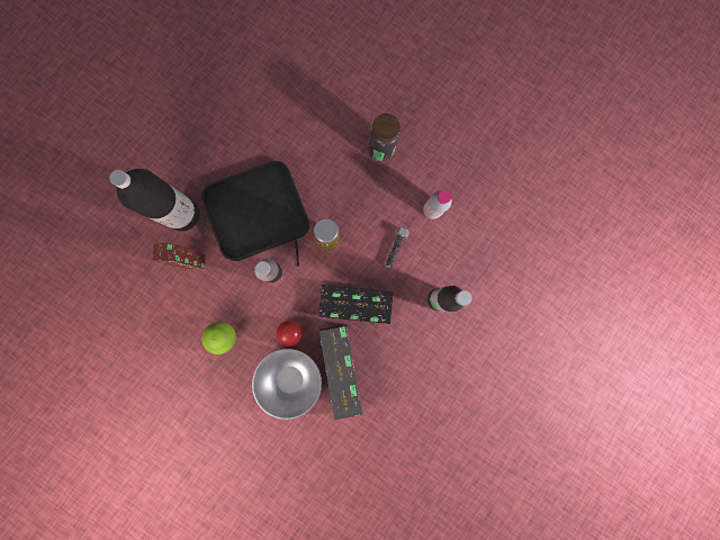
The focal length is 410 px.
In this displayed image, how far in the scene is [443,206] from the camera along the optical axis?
0.996 meters

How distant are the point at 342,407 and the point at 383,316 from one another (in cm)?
23.9

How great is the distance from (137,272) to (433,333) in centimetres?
77.5

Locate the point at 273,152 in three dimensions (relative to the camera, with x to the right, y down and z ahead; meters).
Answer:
(-0.228, -0.312, 1.098)

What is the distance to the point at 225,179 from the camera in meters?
1.065

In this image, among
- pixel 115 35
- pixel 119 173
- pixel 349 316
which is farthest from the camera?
pixel 115 35

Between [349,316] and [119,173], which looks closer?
[119,173]

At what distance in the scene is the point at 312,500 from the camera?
3.374 ft

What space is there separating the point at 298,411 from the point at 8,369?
0.726 m

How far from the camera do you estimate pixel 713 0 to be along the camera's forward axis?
3.918ft

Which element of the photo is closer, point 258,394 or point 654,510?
point 258,394

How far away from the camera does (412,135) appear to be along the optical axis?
111.9 cm

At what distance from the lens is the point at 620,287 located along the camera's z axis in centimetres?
111.0

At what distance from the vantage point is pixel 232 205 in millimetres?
1078

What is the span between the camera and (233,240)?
1.071 meters

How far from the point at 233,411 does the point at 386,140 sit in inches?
30.04

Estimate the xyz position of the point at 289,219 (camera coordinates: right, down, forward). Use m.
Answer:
(-0.184, -0.131, 1.082)

